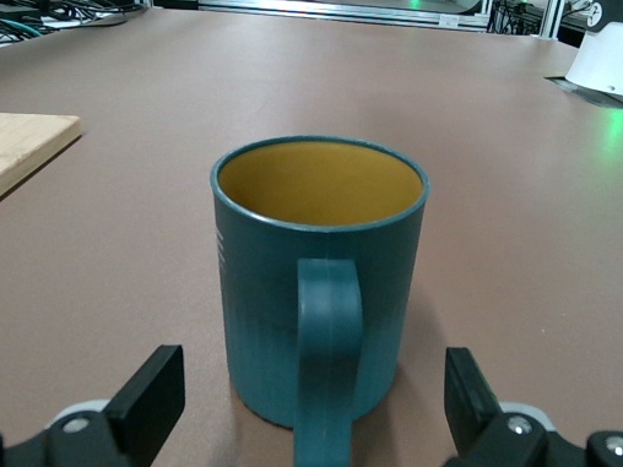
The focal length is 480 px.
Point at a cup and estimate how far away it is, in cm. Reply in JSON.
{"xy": [319, 212], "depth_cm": 21.7}
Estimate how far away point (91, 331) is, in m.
0.22
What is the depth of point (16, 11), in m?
0.94
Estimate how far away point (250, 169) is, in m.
0.19
